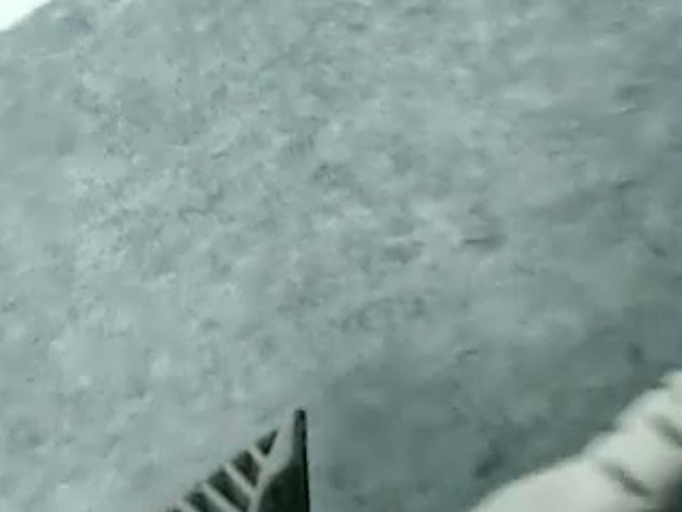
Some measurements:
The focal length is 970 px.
Which one is less deep in the scene, the spot at [665, 214] or the spot at [106, 243]? Reply in plain English. Answer: The closer one is the spot at [665, 214].
What is the direct line distance between the mat at [374, 78] and the spot at [260, 29], in centimeters? Reply in plain English. Answer: It comes to 2.5 centimeters.
Checking: how far is the mat at [374, 78] from my camera right now, in centimeters? Reply in plain English. Answer: 15.1 centimeters, roughly.
distance camera the spot at [260, 29]
Answer in centimeters. Reply in plain English. Answer: Depth: 16.4 centimeters.
The spot at [642, 130] vs the spot at [149, 78]: is the first one nearer the camera? Answer: Yes
What distance separates the spot at [281, 359] from the camera, in centimeters? Reply in plain English. Answer: It's about 13.8 centimeters away.
The spot at [149, 78] to the spot at [598, 150], how far, in centimeters? Reply in plain English. Answer: roughly 8.0 centimeters
I'd like the distance from the camera to the spot at [598, 150]. Answer in centimeters. Reply in plain English. Answer: Around 13.1 centimeters.
